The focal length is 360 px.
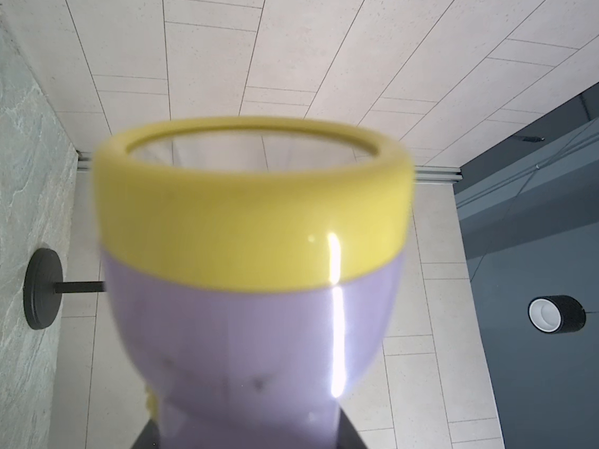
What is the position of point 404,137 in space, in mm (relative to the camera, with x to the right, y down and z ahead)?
(221, -178, 812)

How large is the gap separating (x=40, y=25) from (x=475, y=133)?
0.83 metres

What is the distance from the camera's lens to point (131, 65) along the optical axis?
507 millimetres

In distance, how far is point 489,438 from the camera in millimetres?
871

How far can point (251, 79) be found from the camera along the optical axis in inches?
22.49

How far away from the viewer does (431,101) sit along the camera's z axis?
69.7cm

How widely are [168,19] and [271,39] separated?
0.481 ft

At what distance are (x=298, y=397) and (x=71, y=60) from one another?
1.951 feet

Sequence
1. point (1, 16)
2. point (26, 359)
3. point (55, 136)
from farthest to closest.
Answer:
1. point (55, 136)
2. point (26, 359)
3. point (1, 16)

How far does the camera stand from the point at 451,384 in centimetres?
87.3

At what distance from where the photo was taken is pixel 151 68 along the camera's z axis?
20.31 inches

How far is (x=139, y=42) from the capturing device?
0.47 m

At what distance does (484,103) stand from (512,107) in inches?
2.70

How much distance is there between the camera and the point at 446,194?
1.00 metres

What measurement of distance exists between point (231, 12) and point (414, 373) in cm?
77.3

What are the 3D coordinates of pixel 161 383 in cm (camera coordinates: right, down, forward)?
(-2.5, 2.6, 6.1)

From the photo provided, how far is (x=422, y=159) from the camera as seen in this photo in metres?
0.92

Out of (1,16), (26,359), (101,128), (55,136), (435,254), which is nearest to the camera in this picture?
(1,16)

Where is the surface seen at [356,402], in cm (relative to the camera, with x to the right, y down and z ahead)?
(11.2, 34.6, 78.1)

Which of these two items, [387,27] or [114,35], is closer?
[114,35]

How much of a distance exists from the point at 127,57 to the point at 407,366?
31.57 inches

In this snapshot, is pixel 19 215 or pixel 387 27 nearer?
pixel 19 215

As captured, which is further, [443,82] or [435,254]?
[435,254]
